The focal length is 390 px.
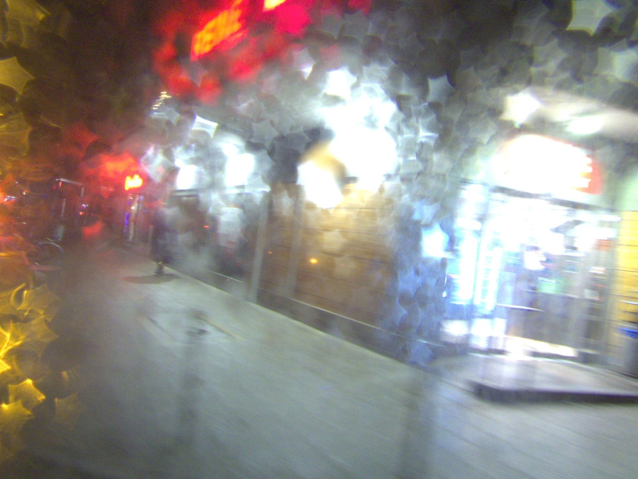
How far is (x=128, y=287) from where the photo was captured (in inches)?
332

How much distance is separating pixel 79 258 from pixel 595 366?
521 inches

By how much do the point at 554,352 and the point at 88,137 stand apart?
107ft

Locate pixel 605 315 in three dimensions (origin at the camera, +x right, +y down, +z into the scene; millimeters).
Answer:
(4394, 1113, 5830)

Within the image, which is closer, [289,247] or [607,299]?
[607,299]

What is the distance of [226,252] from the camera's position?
31.7ft

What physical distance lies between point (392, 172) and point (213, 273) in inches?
242

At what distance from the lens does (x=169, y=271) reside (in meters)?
11.6

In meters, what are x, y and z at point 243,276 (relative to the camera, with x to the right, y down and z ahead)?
(-1.70, 0.79, 8.90)

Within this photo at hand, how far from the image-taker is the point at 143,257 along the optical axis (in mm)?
14980

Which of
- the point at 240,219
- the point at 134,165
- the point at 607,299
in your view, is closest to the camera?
the point at 607,299

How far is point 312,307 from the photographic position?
677 centimetres

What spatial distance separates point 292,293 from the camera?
7269 millimetres

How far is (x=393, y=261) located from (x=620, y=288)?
3572 millimetres

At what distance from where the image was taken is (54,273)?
9.43 meters

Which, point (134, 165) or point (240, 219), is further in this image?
point (134, 165)

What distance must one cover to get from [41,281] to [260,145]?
216 inches

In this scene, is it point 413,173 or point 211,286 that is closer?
point 413,173

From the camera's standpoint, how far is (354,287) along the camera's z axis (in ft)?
19.8

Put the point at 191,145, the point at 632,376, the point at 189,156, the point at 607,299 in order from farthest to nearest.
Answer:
the point at 189,156 > the point at 191,145 > the point at 607,299 > the point at 632,376

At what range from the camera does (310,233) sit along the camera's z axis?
7.12m

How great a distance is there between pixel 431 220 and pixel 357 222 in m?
1.34

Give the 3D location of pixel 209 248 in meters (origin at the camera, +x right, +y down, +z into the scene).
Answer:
(-2.90, 0.22, 10.56)
